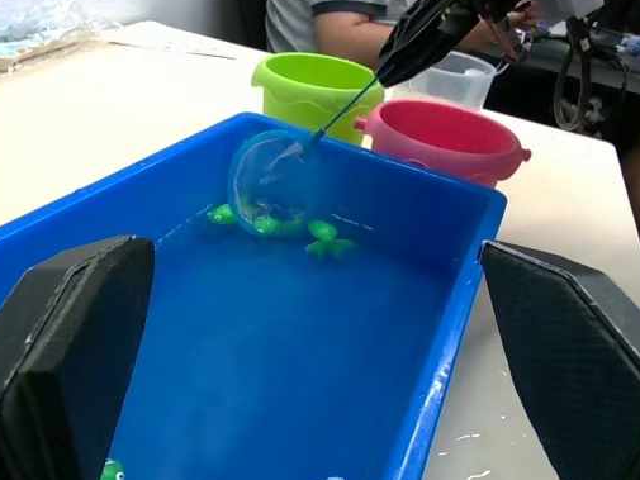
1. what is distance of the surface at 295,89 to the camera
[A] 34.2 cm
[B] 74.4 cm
A
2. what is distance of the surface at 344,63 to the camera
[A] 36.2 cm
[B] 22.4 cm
A
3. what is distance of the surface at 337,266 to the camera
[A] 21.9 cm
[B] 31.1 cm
B
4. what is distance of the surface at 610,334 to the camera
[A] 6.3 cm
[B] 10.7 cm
A
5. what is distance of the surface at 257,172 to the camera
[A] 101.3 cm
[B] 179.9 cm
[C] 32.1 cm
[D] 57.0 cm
C
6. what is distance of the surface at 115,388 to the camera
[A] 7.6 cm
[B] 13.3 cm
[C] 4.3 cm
A
